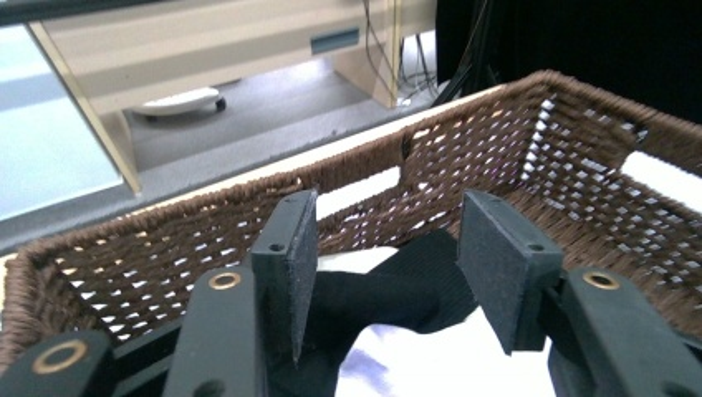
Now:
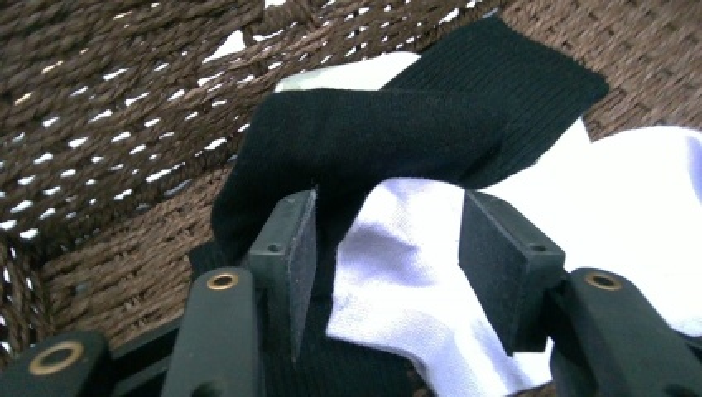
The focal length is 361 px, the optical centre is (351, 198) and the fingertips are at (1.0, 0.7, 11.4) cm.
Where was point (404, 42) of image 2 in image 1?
[389, 239]
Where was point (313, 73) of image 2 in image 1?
[332, 256]
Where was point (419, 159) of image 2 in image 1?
[390, 313]
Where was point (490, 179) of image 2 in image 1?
[434, 328]
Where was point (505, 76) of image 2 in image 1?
[445, 268]
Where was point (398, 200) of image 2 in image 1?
[378, 337]
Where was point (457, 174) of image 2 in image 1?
[413, 325]
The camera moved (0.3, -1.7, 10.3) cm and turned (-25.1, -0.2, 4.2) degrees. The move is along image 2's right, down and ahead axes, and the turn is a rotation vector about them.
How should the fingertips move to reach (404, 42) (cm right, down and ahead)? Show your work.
Match in image 1: (389, 239)
Lens distortion: small, but the shift is too small to rely on once the turn is undone
Depth by eye ≈ 19.1 cm
Right of the camera = (x - centre x) × depth / focal length = (404 - 351) × 19.1 / 361 = 2.8 cm
Down from the camera = (y - centre y) × depth / focal length = (42 - 198) × 19.1 / 361 = -8.3 cm
Offset = (right, down, depth) - fingertips = (2.8, -8.3, 19.1) - (1.0, 0.7, 11.4) = (1.8, -9.0, 7.7) cm
Between the fingers? no
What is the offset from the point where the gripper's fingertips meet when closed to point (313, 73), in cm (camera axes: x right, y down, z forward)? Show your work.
Match in image 1: (332, 256)
Lens distortion: small, but the shift is too small to rely on once the turn is undone
Depth by eye ≈ 16.8 cm
Right of the camera = (x - centre x) × depth / focal length = (313 - 351) × 16.8 / 361 = -1.8 cm
Down from the camera = (y - centre y) × depth / focal length = (73 - 198) × 16.8 / 361 = -5.8 cm
Offset = (right, down, depth) - fingertips = (-1.8, -5.8, 16.8) - (1.0, 0.7, 11.4) = (-2.8, -6.5, 5.4) cm
Between the fingers? no
